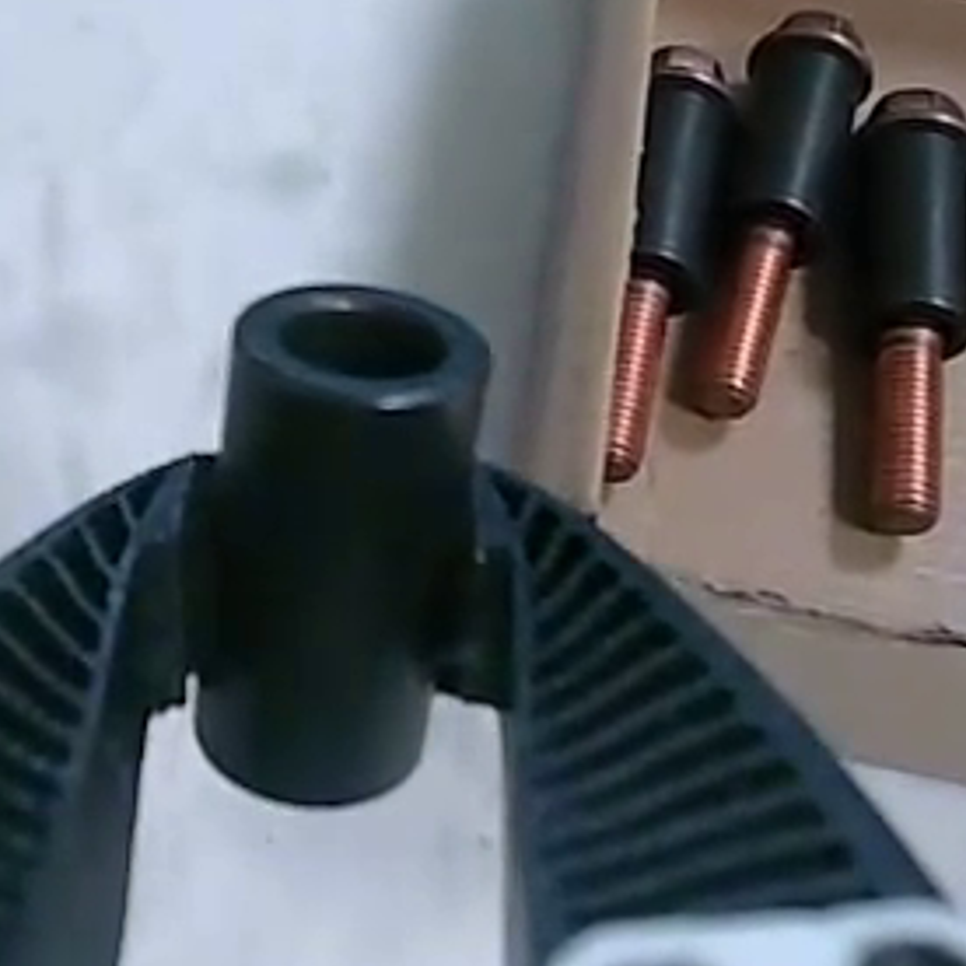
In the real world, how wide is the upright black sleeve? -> Looks like 2.3 centimeters.
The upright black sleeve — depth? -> It's roughly 12.1 centimeters from the lens.
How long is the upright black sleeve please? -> That's around 4.3 centimeters.
